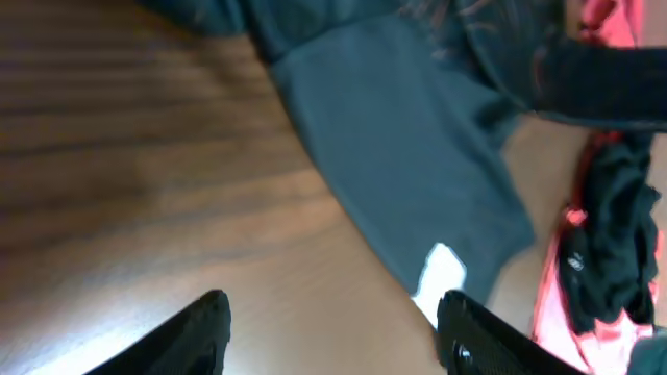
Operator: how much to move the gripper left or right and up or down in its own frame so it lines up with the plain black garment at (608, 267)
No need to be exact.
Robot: In the gripper's frame, pointing the fingers straight at the plain black garment at (608, 267) calls for a shift of 311 millimetres right and 177 millimetres down.
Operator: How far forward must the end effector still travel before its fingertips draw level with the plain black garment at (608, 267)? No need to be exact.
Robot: The plain black garment at (608, 267) is 233 millimetres ahead.
